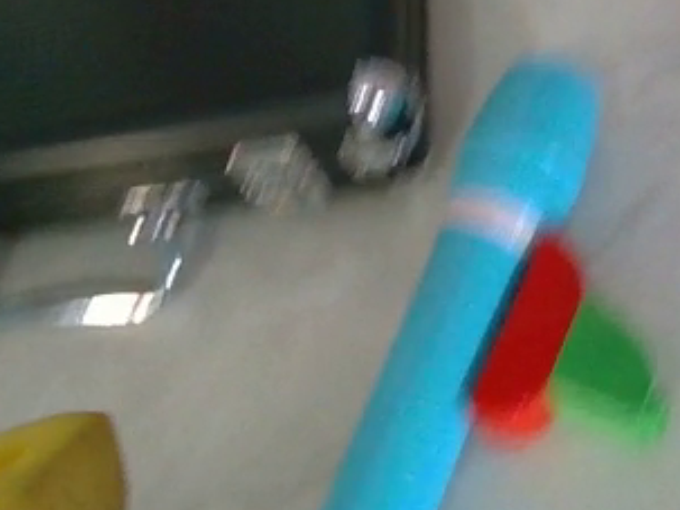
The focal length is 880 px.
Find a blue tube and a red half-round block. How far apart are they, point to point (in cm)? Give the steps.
Blue tube: pixel (528, 142), depth ~ 29.7 cm
Red half-round block: pixel (510, 403), depth ~ 26.2 cm
Gap in the image plane ~ 7.7 cm
Depth gap = 29.7 - 26.2 = 3.5 cm
Straight-line distance = sqrt(gap in the image plane**2 + depth gap**2) = sqrt(7.7**2 + 3.5**2) = 8.5 cm
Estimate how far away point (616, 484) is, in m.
0.272
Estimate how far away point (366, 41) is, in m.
0.308
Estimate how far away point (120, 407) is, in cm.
32.5
